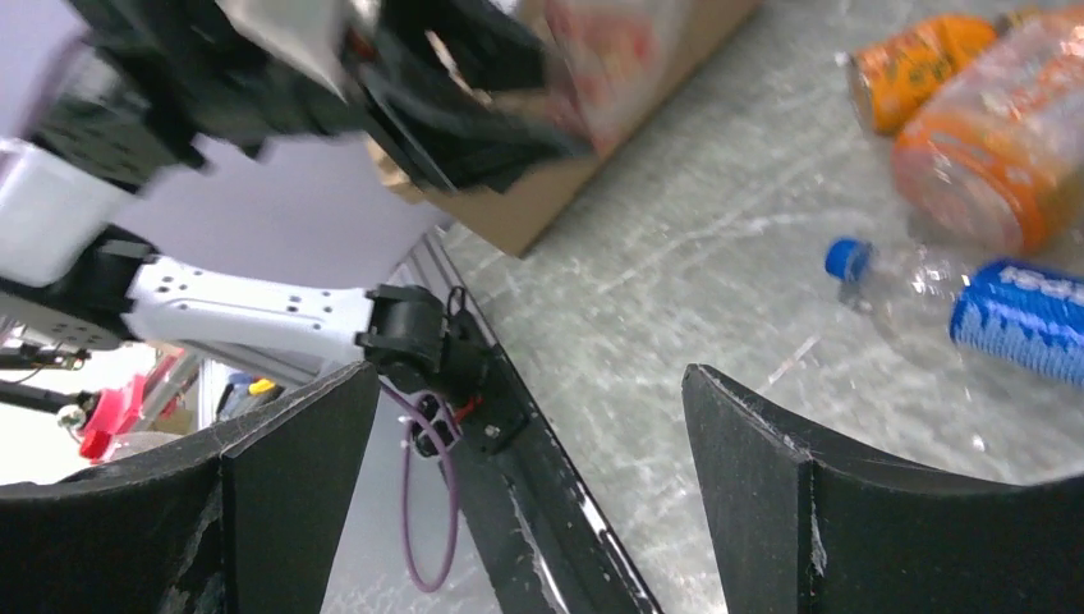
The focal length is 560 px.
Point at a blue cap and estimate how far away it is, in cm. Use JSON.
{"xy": [848, 252], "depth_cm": 38.6}
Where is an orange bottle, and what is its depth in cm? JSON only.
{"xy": [987, 154], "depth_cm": 32.4}
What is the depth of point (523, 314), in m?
0.620
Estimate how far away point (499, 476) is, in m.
0.528
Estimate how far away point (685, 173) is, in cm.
56.4
